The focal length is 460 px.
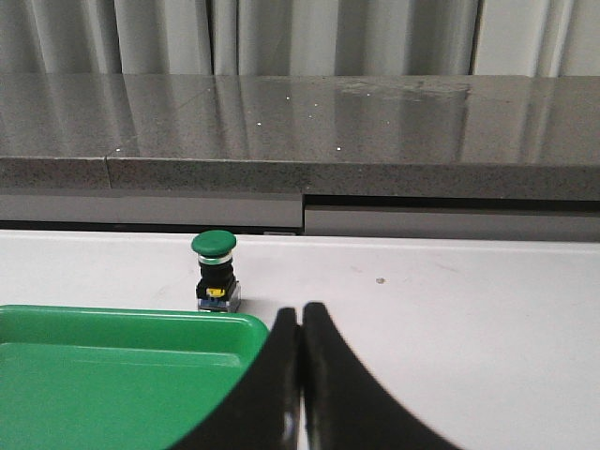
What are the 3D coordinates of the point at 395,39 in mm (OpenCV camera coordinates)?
(199, -354, 942)

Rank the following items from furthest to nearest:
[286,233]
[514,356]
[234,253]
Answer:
[286,233] → [234,253] → [514,356]

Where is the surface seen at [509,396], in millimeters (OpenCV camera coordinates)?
(154, 132, 338)

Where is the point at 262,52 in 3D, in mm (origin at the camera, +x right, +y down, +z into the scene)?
(-71, -335, 965)

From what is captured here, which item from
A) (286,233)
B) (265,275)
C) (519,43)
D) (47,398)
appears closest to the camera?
(47,398)

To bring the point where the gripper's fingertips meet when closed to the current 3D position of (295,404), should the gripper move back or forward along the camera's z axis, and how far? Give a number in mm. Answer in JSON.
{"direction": "back", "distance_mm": 43}

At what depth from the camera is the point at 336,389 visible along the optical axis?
76 millimetres

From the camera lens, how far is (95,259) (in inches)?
20.35

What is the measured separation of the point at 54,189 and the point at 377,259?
386 mm

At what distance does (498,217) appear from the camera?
53.8 cm

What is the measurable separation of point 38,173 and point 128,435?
353mm

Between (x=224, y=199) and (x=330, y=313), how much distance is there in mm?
207

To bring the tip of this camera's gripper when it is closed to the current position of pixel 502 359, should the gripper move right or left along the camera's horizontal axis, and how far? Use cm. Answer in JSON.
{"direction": "right", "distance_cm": 16.1}

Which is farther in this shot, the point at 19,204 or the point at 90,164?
the point at 19,204

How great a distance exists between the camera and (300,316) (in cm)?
34.1

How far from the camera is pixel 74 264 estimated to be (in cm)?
50.7

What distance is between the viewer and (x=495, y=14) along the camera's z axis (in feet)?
3.036

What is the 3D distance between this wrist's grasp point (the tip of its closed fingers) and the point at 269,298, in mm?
336

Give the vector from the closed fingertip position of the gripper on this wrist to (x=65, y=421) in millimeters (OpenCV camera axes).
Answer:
(-162, 110, 202)

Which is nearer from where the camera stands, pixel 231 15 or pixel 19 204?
pixel 19 204

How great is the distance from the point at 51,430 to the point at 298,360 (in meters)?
0.302

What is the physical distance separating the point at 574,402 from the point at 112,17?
103.1 cm

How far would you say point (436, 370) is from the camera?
0.361 metres

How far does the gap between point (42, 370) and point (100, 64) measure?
32.38 inches

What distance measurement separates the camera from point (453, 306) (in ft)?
1.423

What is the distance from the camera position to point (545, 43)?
942 millimetres

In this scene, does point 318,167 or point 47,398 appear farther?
point 318,167
